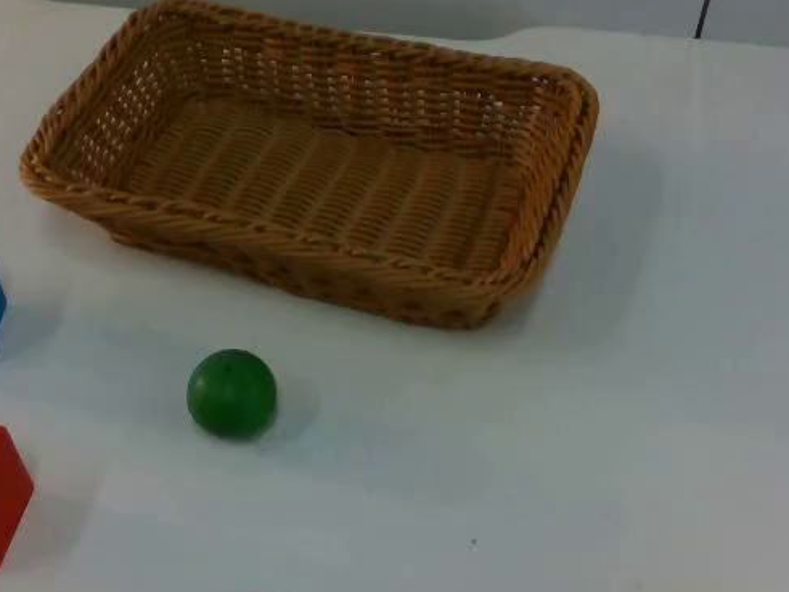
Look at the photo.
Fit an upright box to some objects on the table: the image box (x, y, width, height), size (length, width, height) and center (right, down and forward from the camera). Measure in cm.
- green ball: [188, 349, 90, 90], [4.0, 3.1, 3.9], [-7.8, 5.3, 46.9] cm

